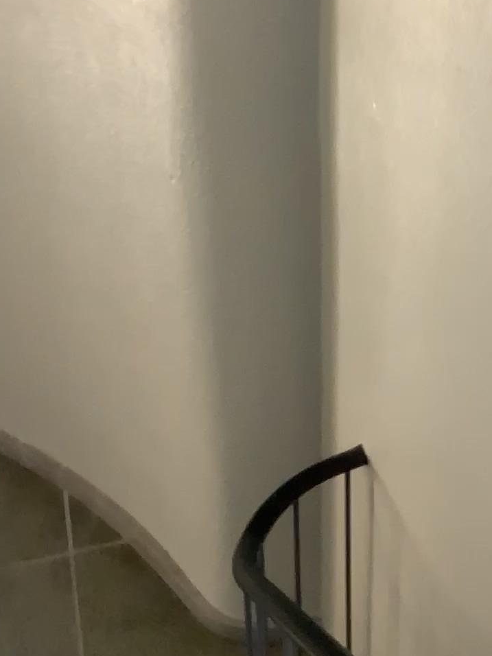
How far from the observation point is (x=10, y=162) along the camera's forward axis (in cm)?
329

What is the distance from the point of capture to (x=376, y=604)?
259 centimetres

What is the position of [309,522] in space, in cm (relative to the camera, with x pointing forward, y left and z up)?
(281, -16, -48)

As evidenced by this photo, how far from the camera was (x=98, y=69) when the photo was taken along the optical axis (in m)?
2.74

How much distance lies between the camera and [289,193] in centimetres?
254

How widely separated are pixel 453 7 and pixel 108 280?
171 cm

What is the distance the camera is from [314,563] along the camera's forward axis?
2878 mm

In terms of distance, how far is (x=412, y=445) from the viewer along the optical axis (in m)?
2.13

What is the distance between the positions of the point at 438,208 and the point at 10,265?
2.04m

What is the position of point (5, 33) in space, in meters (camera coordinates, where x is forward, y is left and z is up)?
(3.03, 0.66, 0.81)

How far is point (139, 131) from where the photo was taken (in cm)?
268

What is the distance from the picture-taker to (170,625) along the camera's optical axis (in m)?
3.30

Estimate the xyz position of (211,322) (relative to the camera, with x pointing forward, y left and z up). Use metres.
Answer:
(2.72, 0.08, 0.02)

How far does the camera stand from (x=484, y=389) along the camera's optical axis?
1713 mm
